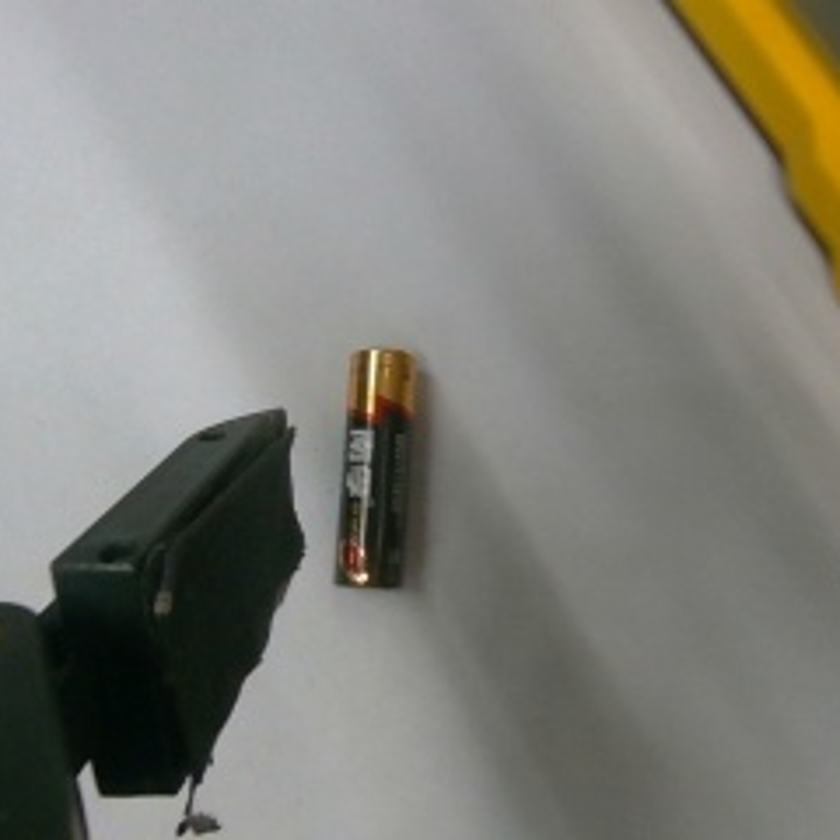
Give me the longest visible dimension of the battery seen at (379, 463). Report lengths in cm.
Approximately 4.8 cm.
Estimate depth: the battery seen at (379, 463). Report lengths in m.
Roughly 0.154 m.
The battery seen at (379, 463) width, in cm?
Approximately 1.4 cm.
